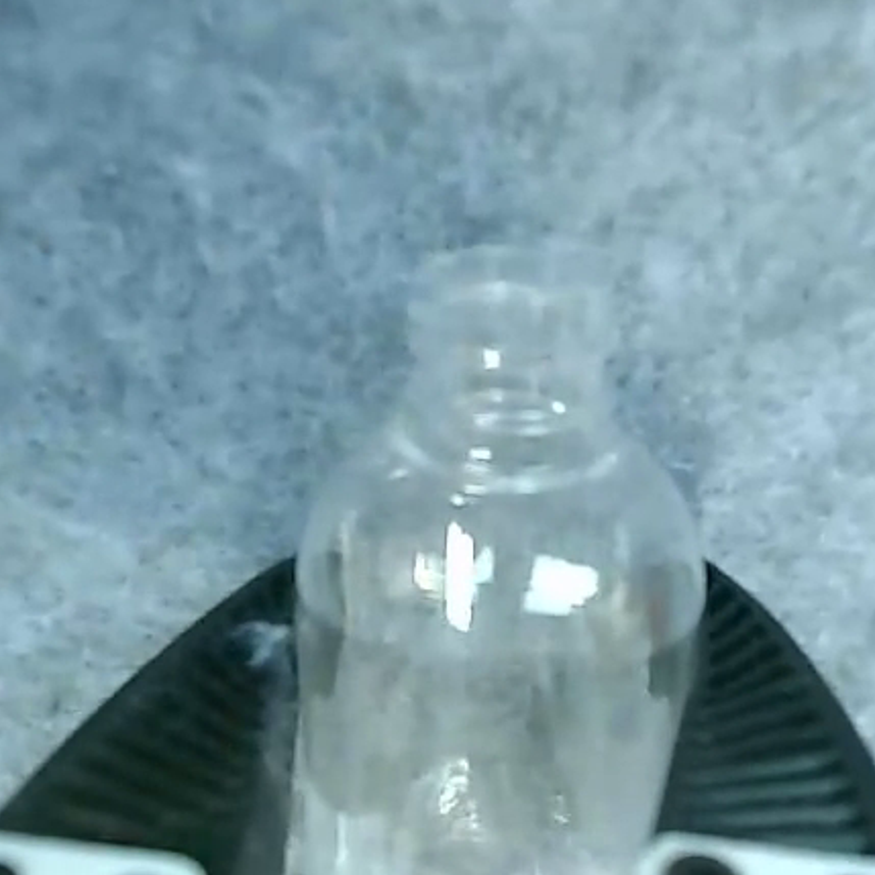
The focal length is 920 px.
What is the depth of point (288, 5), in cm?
9.5
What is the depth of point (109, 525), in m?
0.122
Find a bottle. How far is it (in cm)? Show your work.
Position in the image: (502, 576)
Edges: (298, 569), (702, 571)
Apparent span = sqrt((702 - 298)^2 + (571 - 569)^2) = 404 px
Real span ≈ 4.9 cm
Depth = focal length * real span / apparent span = 920 * 4.9 / 404 = 11.2 cm
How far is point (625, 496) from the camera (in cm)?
10.9
